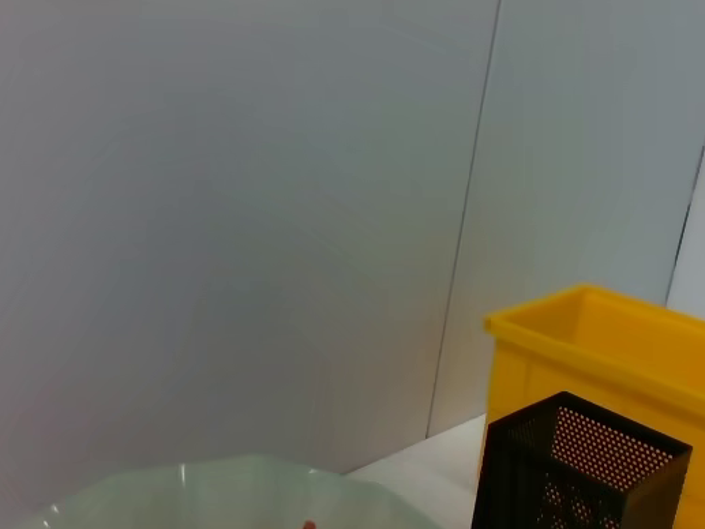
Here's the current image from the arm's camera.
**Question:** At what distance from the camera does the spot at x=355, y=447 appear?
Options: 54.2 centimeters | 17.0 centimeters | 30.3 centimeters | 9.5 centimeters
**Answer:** 54.2 centimeters

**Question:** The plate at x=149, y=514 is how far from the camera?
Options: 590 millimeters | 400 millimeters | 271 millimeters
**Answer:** 400 millimeters

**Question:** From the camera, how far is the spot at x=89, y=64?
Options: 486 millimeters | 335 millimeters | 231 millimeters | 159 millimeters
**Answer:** 335 millimeters

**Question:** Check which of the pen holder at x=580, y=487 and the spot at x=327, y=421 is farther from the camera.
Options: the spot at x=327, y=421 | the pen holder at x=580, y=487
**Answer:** the spot at x=327, y=421

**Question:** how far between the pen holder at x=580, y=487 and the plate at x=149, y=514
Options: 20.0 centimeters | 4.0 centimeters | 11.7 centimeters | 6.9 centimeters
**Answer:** 20.0 centimeters

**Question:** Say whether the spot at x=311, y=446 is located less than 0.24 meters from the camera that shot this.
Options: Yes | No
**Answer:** No

